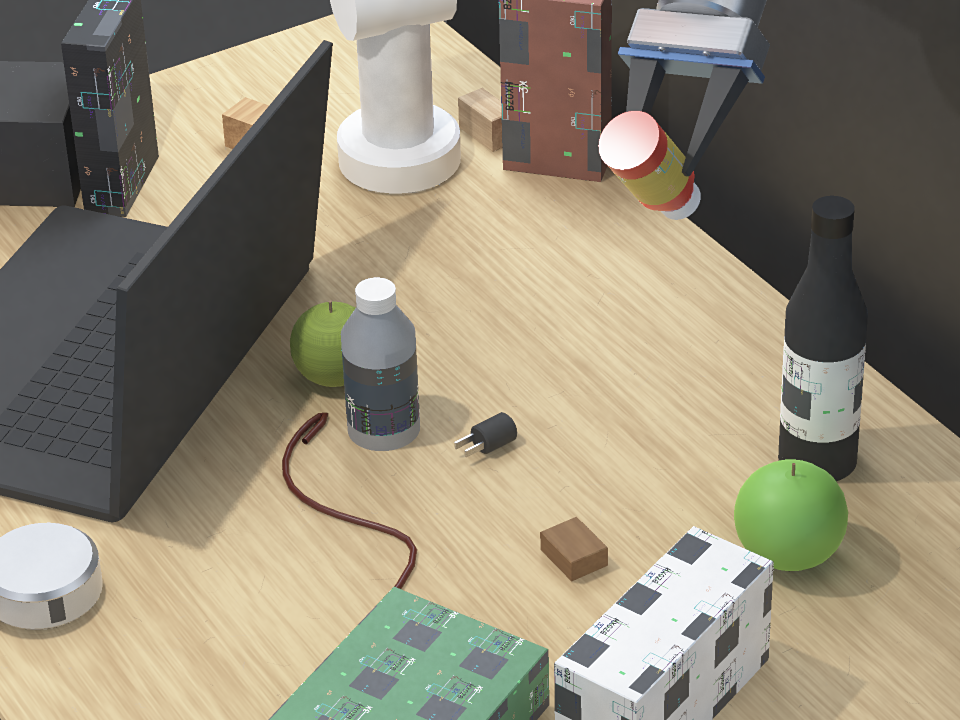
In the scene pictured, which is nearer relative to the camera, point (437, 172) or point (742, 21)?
point (742, 21)

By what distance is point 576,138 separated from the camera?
2.372 m

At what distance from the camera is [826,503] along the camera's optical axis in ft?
6.369

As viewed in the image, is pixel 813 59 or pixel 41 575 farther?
pixel 813 59

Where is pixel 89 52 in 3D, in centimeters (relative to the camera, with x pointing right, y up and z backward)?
(-32.5, 25.6, -227.2)

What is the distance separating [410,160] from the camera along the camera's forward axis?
2366mm

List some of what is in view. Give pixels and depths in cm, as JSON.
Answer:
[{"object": "box", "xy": [673, 638], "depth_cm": 179.5}, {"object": "laptop", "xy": [160, 313], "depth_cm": 197.7}]

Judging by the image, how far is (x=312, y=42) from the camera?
2.597 meters

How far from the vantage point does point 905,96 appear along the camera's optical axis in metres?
2.097

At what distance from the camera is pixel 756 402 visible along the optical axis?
214.0 cm

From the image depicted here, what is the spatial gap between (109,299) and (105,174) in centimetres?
14.6

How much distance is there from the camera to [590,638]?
1797 millimetres

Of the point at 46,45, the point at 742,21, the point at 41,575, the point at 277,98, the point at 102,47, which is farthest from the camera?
the point at 46,45

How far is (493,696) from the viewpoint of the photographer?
5.938 ft

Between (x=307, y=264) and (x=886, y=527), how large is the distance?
559 mm

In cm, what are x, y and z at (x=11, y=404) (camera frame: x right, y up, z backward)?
(-36.8, -3.5, -214.2)

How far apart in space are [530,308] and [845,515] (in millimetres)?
396

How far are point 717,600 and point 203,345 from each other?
49.0 cm
